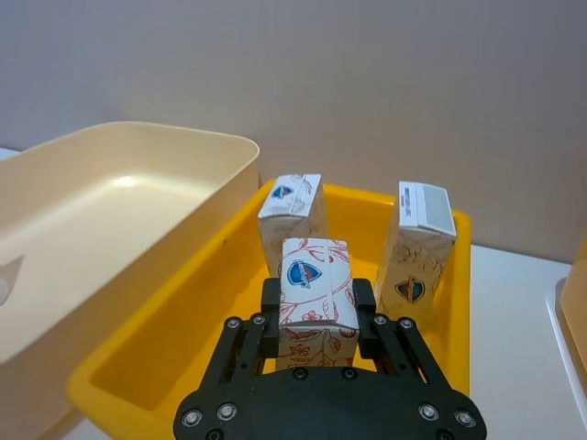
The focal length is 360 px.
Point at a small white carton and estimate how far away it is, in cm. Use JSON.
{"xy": [318, 321], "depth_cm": 15.0}
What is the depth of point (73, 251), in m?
0.369
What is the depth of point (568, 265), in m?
0.343
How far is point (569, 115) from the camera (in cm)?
28.7
